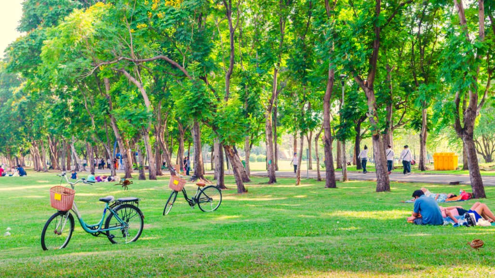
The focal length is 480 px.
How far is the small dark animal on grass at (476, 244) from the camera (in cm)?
792.2
